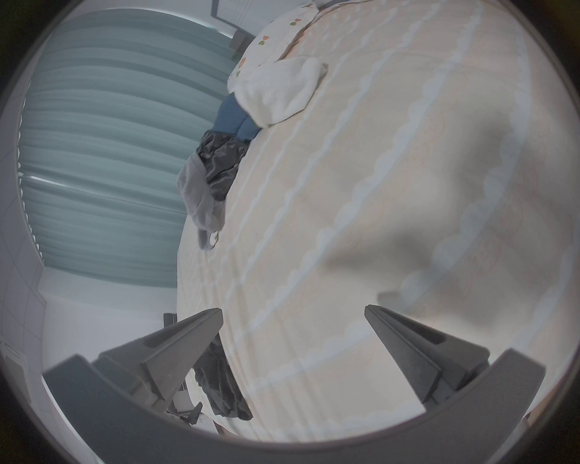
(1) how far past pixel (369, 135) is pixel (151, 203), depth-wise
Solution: 115.8 cm
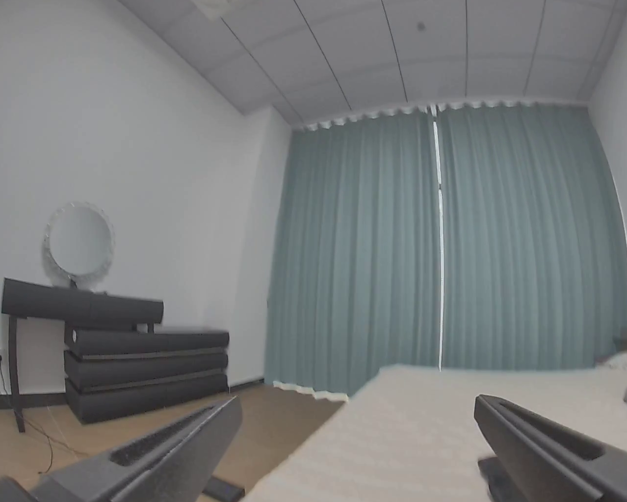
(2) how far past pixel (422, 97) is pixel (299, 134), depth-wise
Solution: 79.9 cm
